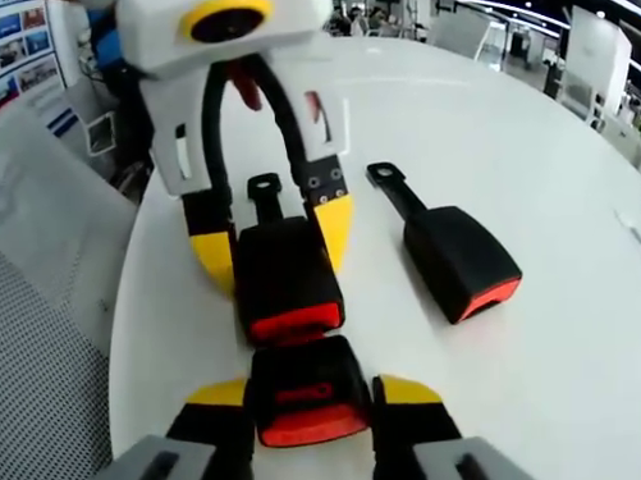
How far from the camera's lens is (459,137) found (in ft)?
0.981

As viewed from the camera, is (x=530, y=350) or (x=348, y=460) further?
(x=530, y=350)

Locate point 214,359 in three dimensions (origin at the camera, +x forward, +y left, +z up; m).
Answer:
(0.133, 0.059, -0.066)

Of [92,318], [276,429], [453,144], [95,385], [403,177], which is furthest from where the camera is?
[453,144]

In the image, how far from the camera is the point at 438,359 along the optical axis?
0.128 meters

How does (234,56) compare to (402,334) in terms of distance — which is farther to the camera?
(402,334)

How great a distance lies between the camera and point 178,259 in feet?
0.598

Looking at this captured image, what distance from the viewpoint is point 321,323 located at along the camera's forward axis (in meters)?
0.129

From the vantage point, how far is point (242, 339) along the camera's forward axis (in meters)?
0.141

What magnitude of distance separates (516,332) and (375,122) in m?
0.285

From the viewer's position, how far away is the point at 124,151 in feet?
3.897

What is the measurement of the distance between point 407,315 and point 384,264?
38 mm

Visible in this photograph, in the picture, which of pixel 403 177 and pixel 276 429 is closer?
pixel 276 429

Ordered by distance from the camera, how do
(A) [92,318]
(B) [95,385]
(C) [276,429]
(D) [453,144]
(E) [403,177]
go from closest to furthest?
(C) [276,429], (B) [95,385], (A) [92,318], (E) [403,177], (D) [453,144]

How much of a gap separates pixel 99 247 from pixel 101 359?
99 millimetres

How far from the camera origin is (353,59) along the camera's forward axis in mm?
636

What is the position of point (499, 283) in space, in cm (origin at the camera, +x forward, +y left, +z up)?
(12.4, -10.0, -2.2)

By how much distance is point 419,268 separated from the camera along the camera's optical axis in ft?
0.553

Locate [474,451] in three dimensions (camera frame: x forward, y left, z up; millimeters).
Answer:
(48, -44, -56)

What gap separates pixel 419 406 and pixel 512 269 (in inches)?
4.02

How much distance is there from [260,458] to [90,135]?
1.854 m

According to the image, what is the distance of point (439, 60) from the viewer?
73.6 cm

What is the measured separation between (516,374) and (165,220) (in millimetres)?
291
